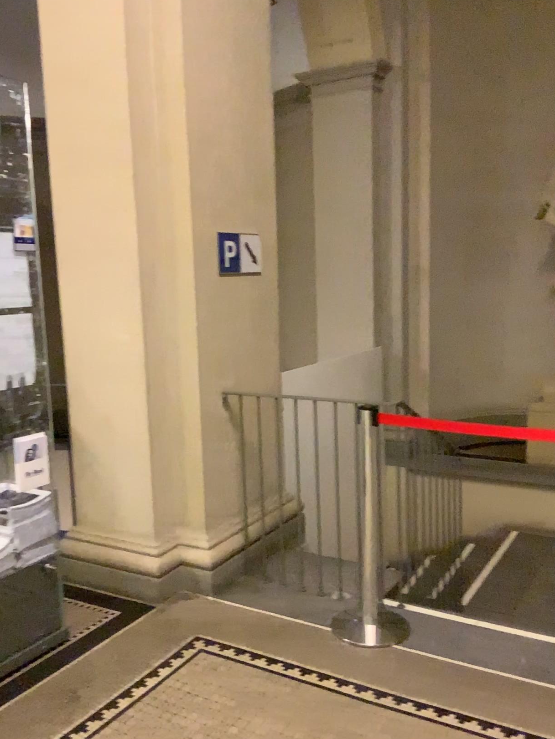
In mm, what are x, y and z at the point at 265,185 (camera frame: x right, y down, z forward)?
(-66, -1043, 4119)

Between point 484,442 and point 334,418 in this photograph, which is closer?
point 484,442

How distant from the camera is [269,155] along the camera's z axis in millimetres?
4162

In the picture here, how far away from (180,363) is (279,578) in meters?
1.25

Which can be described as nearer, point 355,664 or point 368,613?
point 355,664

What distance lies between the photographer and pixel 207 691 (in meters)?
2.77

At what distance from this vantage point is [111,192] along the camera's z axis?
11.4 ft

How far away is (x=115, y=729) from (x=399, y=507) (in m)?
1.66

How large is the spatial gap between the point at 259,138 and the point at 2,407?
6.75ft

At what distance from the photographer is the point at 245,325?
4.01 m

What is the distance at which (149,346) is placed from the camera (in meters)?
3.52

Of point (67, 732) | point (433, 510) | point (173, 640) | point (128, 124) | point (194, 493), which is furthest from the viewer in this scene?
point (433, 510)

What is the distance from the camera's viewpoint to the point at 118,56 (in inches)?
132

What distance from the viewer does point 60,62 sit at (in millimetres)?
3498

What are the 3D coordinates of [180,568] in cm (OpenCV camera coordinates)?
(-50, 102, 371)

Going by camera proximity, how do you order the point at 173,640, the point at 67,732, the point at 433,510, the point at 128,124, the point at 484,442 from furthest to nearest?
the point at 433,510
the point at 128,124
the point at 173,640
the point at 484,442
the point at 67,732

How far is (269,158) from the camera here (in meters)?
4.16

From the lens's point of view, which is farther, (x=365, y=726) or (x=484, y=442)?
(x=484, y=442)

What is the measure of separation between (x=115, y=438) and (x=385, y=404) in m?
1.36

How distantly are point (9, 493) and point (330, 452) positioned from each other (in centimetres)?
146

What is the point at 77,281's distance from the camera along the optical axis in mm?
3646

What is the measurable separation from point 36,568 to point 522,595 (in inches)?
120

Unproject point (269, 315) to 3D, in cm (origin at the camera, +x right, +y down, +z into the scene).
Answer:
(-5, -31, 420)
